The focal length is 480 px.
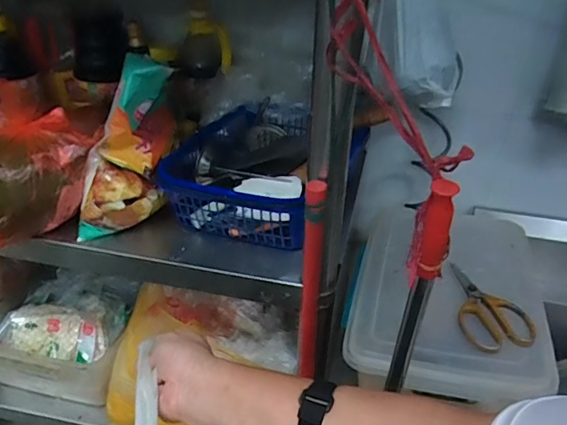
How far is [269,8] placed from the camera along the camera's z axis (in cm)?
79.2

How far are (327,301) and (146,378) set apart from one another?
0.257 meters

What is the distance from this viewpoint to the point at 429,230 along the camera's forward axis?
0.437m

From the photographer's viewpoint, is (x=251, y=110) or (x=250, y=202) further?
(x=251, y=110)

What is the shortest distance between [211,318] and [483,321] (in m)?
0.472

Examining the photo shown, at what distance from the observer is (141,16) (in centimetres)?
116.8

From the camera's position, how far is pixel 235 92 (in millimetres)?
938

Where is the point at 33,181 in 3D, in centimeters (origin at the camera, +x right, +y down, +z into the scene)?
(-33.5, -4.2, 66.6)

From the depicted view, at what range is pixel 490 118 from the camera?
97.9cm

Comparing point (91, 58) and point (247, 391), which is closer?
point (247, 391)

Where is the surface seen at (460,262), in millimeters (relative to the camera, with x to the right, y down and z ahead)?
(379, 106, 1004)

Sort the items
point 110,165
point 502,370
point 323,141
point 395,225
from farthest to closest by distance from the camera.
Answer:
point 395,225, point 110,165, point 502,370, point 323,141

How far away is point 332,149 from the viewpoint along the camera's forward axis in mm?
517

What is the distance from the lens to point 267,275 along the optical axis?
64.5 cm

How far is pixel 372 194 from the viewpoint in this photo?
1130 mm

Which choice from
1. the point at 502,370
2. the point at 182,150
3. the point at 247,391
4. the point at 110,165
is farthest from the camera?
the point at 182,150

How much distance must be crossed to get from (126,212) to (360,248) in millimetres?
659

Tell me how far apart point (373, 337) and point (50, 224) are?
1.633 feet

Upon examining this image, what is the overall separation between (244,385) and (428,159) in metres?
0.257

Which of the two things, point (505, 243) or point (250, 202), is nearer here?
point (250, 202)

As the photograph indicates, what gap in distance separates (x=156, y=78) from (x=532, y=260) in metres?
0.848

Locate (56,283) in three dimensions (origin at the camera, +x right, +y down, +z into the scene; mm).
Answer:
(-495, 156, 1080)

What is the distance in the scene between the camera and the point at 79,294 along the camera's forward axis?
108.0 cm
